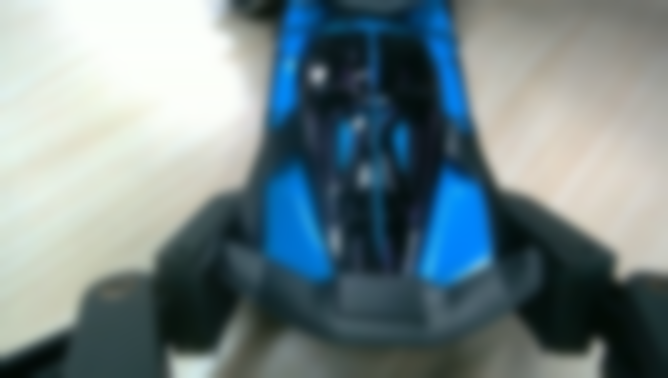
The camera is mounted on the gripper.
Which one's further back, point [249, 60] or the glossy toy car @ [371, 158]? Point [249, 60]
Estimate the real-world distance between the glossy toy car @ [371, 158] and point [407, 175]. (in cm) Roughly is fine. 1 cm
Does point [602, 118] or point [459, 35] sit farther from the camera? Point [459, 35]
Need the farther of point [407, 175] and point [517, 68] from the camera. Point [517, 68]
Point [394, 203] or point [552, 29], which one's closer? Point [394, 203]
